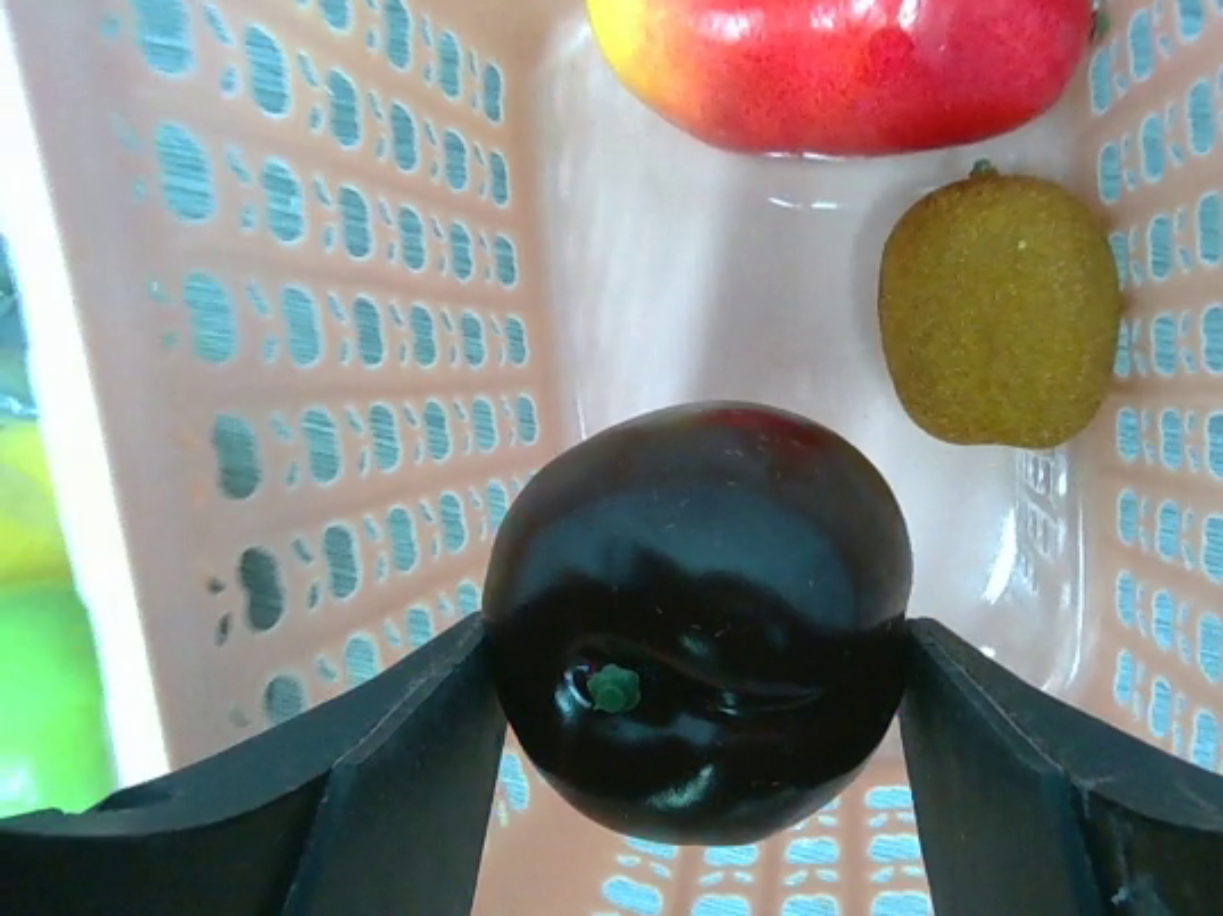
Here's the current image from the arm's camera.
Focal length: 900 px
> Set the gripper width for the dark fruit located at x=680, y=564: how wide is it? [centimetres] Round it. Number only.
6
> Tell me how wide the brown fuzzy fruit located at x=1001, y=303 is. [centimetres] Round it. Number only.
6
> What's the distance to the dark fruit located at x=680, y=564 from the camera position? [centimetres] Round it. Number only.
12
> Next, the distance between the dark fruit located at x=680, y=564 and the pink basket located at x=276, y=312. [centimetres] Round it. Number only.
9
